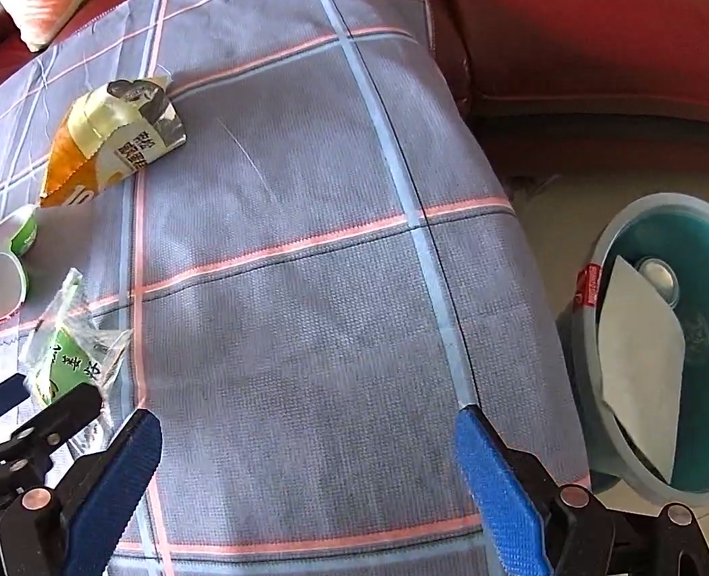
The spot at pixel (342, 170) from the white paper at (645, 355), distance?
25.8 cm.
The spot at pixel (443, 569) from the spot at pixel (372, 199), distance?
18.5 cm.
The spot at pixel (403, 372) from the spot at pixel (83, 210), distance?
25.0 cm.
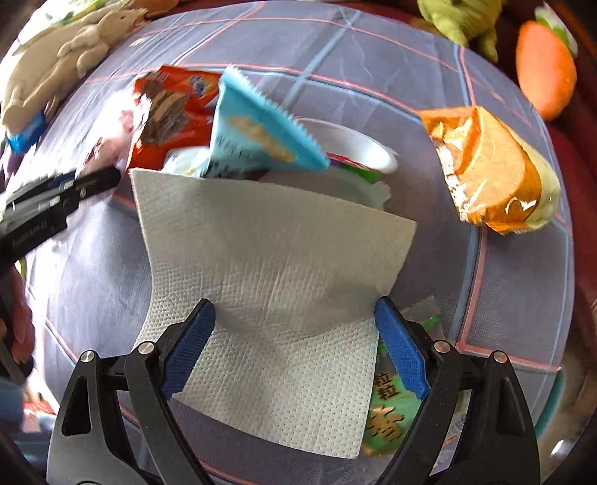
The napkin at (276, 269) from the spot at pixel (485, 164), distance?
12.6 cm.
The spot at pixel (159, 350) from the spot at pixel (468, 262), distance?
17.4 cm.
The spot at pixel (315, 236) from the spot at pixel (226, 219), distance?
3.9 cm.
